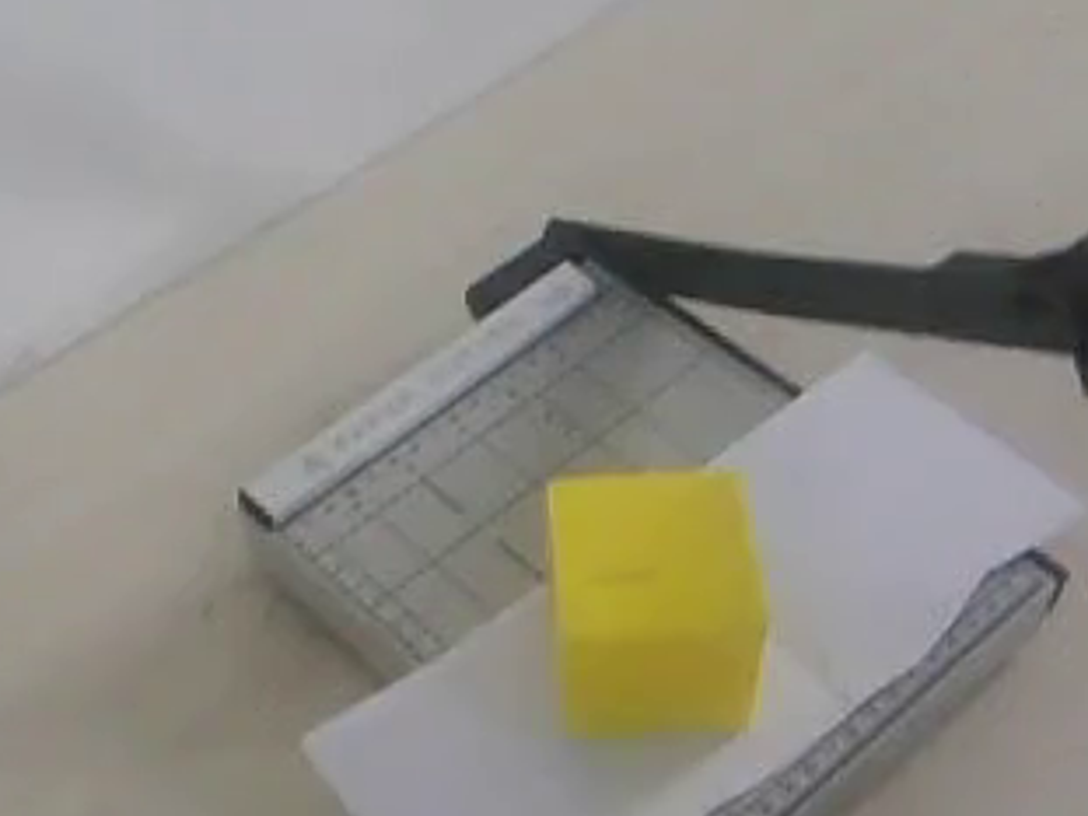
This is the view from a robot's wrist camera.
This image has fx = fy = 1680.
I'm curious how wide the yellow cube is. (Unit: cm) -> Edge to edge, the yellow cube spans 6.3 cm.
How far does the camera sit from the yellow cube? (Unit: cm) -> The camera sees the yellow cube at a depth of 50.7 cm.
